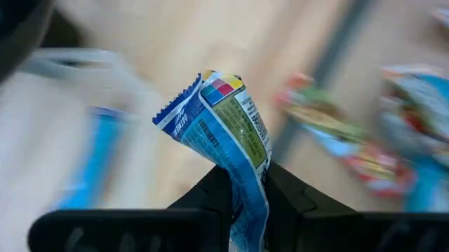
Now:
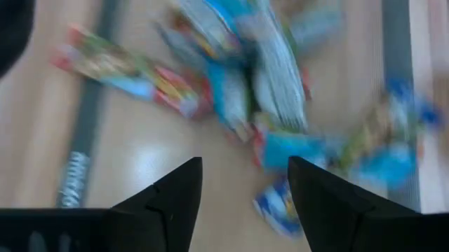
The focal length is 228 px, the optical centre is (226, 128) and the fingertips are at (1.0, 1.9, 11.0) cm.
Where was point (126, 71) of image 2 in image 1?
[332, 129]
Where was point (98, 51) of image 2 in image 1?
[311, 100]
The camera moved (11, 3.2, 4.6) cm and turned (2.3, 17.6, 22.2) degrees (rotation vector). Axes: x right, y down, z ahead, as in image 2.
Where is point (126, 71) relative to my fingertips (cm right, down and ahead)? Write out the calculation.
Same point in image 1: (332, 129)
Lens distortion: small
With the camera's turn undone = (332, 129) rotated by (-2.3, -17.6, -22.2) degrees = (252, 114)
Parallax in x = 252 − 126 = 126 px
Pixels from centre = 252 − 226 = 26 px
Depth = (focal length × move right − pixels from centre × move ahead) / parallax = (228 × 11 − 26 × 4.6) / 126 = (2508 − 119.6) / 126 = 2388.4 / 126 = 19.0 cm
Right of the camera = (x − centre x) × depth / focal length = (126 − 226) × 19.0 / 228 = -8.3 cm
Down from the camera = (y − centre y) × depth / focal length = (71 − 128) × 19.0 / 228 = -4.8 cm
Offset = (right, down, depth) − fingertips = (-8.3, -4.8, 19.0) − (1.0, 1.9, 11.0) = (-9.3, -6.7, 8.0) cm
Would the fingertips close on that exact spot? no
